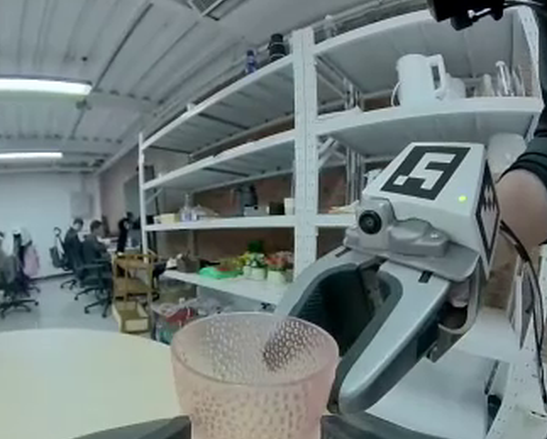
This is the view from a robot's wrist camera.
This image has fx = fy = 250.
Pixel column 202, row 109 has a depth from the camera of 6.1ft.
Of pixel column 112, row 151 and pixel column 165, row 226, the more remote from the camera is pixel column 112, row 151.
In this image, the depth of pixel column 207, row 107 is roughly 6.1ft.
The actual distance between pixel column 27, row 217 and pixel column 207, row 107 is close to 18.0ft.
